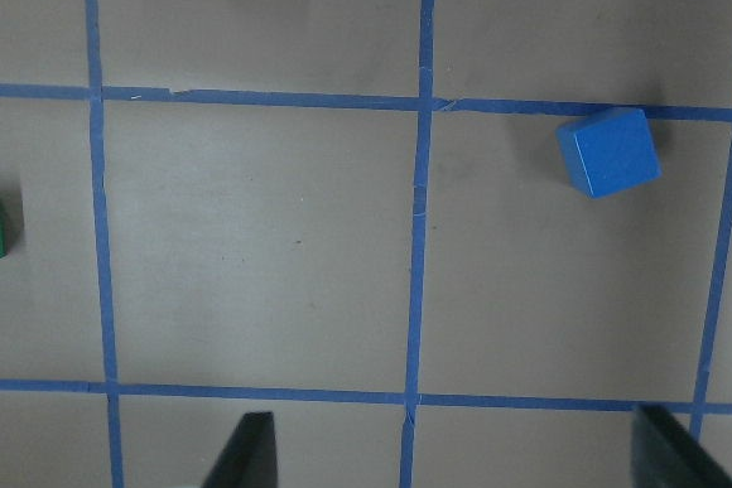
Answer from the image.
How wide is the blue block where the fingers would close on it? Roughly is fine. 6 cm.
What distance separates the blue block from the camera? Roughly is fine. 39 cm.
